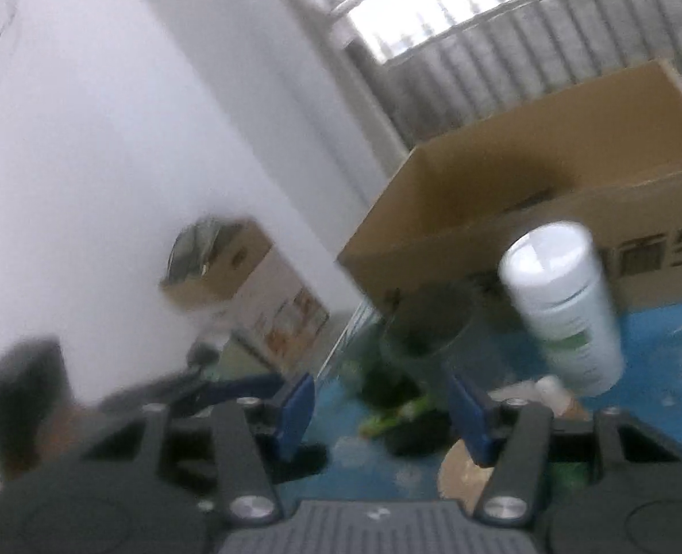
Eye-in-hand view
<question>Is the point at column 245, row 257 in excess of 200 centimeters from the lens?
1. No 2. Yes</question>
<answer>1</answer>
<question>Can you tell how far the point at column 428, row 79 is from the camera?
1. 456 centimeters 2. 240 centimeters</question>
<answer>2</answer>
<question>The point at column 79, row 369 is how far from the camera?
1. 305 centimeters 2. 158 centimeters 3. 81 centimeters 4. 42 centimeters</question>
<answer>2</answer>
<question>the camera and the point at column 262, row 5 less than 200 centimeters apart?
1. No 2. Yes</question>
<answer>2</answer>
<question>camera to the point at column 624, row 308 distance pls
1. 57 centimeters 2. 26 centimeters</question>
<answer>2</answer>
<question>What's the distance from my viewpoint to the point at column 443, row 118?
1. 123 centimeters 2. 254 centimeters</question>
<answer>2</answer>
